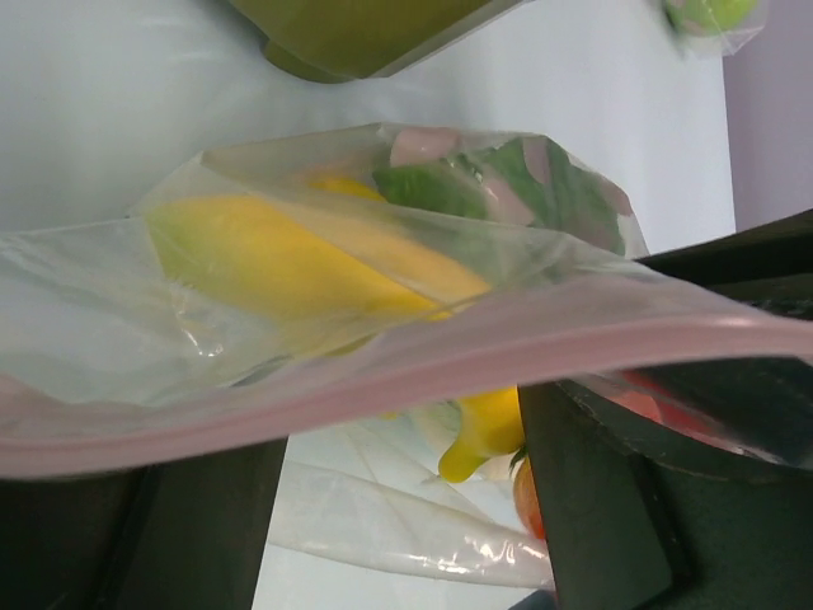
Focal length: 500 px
- What's the left-right separation from the fingertips to the basket located at (370, 26)?
- 12mm left
- How far from the camera would you say the basket located at (370, 26) is?
(A) 188mm (B) 339mm (C) 611mm
- (A)
